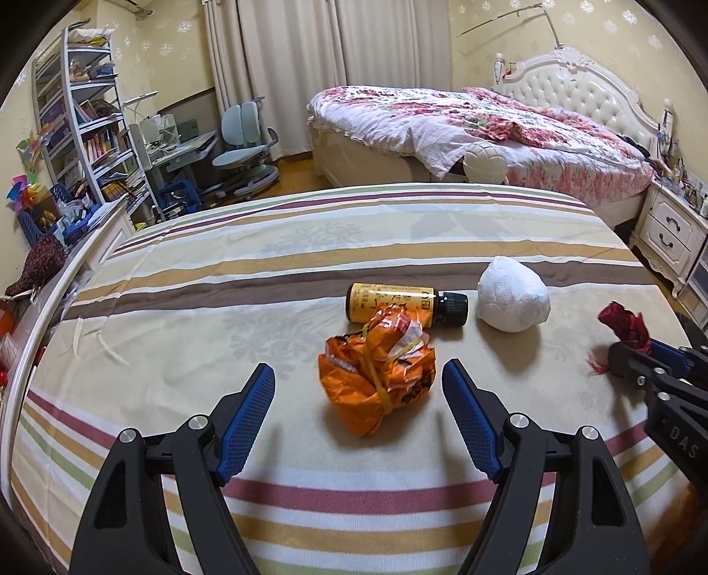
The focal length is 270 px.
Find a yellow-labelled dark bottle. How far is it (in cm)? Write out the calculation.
Pixel: (448, 306)
Opposite edges: (346, 302), (468, 310)
Apparent size = sqrt((468 - 346)^2 + (310 - 302)^2) = 122 px
True size ≈ 7.1 cm
Distance = focal length * true size / apparent size = 270 * 7.1 / 122 = 15.7 cm
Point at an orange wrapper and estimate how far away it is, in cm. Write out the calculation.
Pixel: (377, 370)
Opposite edges: (330, 399), (428, 339)
Apparent size = sqrt((428 - 330)^2 + (399 - 339)^2) = 115 px
True size ≈ 5.1 cm
Distance = focal length * true size / apparent size = 270 * 5.1 / 115 = 12.0 cm
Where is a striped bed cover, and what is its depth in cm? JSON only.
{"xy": [207, 296], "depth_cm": 20.1}
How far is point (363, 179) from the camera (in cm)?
115.6
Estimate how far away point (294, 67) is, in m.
1.767
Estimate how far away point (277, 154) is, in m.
2.329
